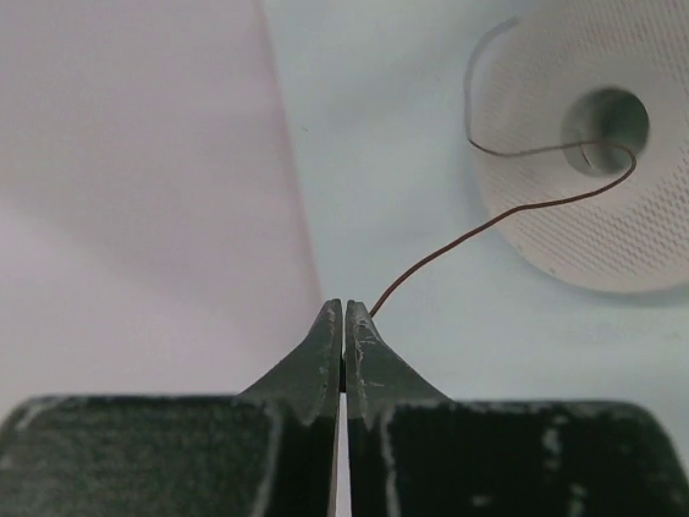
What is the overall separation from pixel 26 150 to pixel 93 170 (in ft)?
0.235

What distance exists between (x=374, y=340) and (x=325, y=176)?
1.858 feet

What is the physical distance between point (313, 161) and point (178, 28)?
27.3 cm

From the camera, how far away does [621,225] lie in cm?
28.6

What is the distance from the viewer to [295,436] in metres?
0.044

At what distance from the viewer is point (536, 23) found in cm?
30.7

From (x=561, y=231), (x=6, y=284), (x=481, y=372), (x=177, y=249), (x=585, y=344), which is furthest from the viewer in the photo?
(x=177, y=249)

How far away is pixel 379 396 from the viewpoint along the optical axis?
0.075m

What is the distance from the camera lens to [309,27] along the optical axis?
631mm

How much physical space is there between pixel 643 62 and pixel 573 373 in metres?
0.249

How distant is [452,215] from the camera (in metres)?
0.480

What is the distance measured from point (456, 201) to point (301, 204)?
0.306m

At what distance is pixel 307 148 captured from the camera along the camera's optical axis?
0.683 metres

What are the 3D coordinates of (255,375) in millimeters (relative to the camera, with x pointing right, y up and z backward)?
(-123, -162, -666)

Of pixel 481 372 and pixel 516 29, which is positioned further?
pixel 481 372

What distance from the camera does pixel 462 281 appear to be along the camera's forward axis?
0.483m

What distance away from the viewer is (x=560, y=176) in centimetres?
31.3

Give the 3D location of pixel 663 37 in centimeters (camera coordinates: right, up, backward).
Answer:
(17.5, 12.1, -25.3)

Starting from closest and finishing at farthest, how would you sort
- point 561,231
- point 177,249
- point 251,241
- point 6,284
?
point 561,231 < point 6,284 < point 177,249 < point 251,241

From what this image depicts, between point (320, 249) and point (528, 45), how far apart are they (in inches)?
17.11

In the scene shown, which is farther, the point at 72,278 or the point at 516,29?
the point at 72,278

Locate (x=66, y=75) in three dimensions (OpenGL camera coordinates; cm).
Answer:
(-34.5, 22.8, -58.5)

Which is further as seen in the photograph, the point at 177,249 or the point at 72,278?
the point at 177,249
